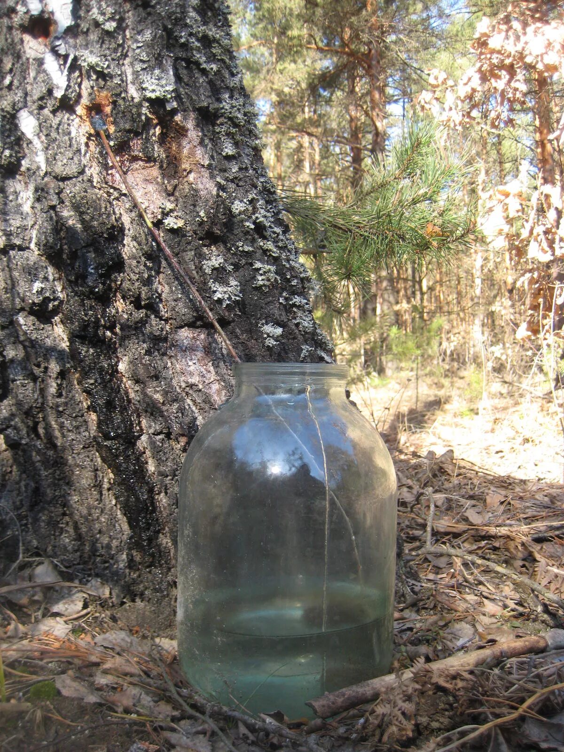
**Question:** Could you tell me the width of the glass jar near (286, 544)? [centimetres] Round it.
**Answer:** approx. 16 centimetres

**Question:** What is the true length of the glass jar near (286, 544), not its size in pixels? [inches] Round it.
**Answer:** approx. 10 inches

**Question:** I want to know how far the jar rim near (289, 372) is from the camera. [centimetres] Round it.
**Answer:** approx. 59 centimetres

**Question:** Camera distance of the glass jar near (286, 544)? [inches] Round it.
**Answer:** approx. 23 inches

